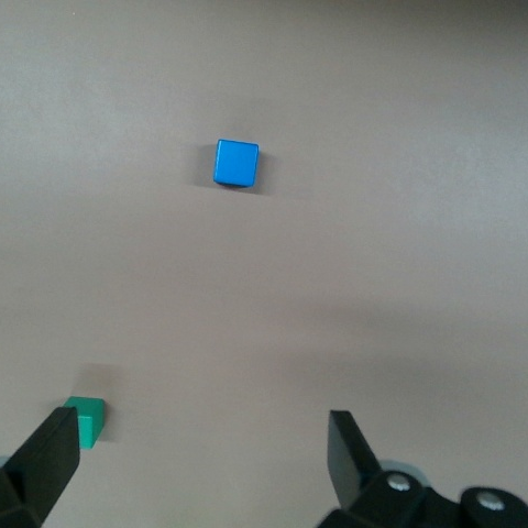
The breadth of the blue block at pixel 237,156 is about 47 mm.
